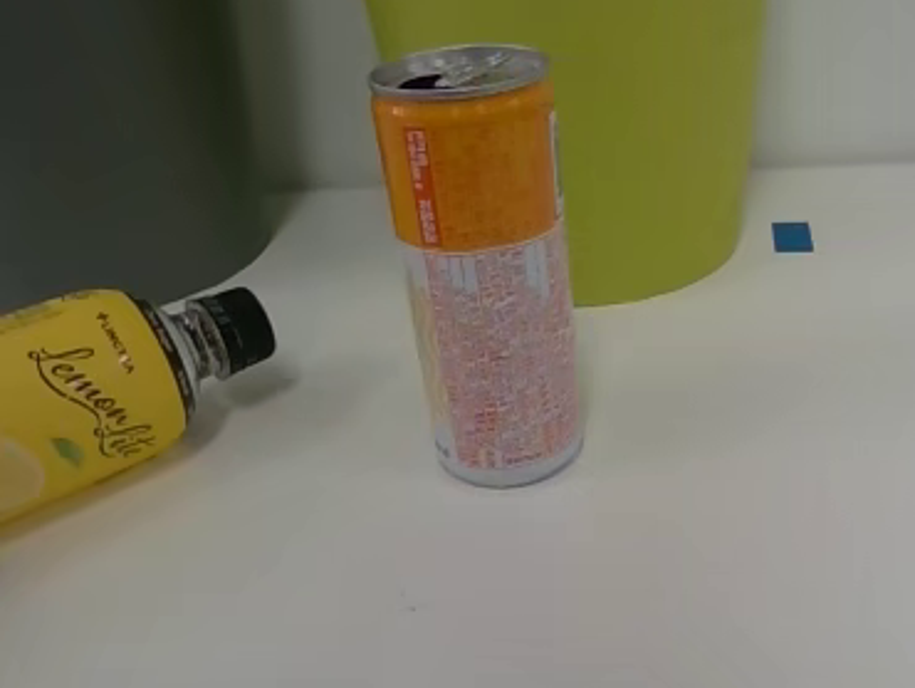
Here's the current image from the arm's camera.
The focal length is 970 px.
Question: How wide does the orange can located at (485, 268) measure in mm? Number only.
Answer: 50

Question: I want to know how far the orange can located at (485, 268) is from the camera. Measure in mm. Number only.
Answer: 283

Question: What length does the orange can located at (485, 268) have in mm? Number only.
Answer: 138

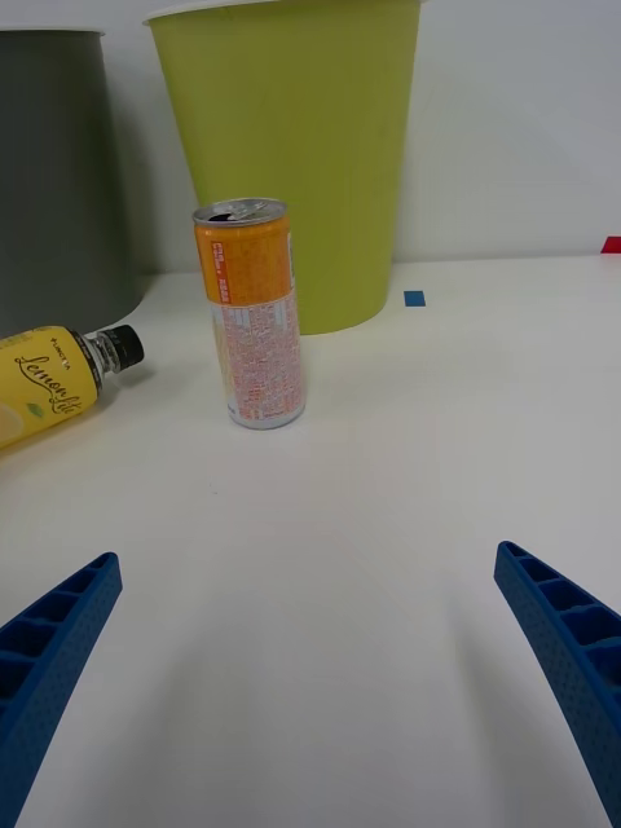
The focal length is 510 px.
Question: How wide does the upright orange can located at (255, 315) measure in mm? Number only.
Answer: 49

Question: I want to know how far the upright orange can located at (255, 315) is from the camera. Measure in mm. Number only.
Answer: 283

Question: What length does the upright orange can located at (255, 315) have in mm? Number only.
Answer: 138

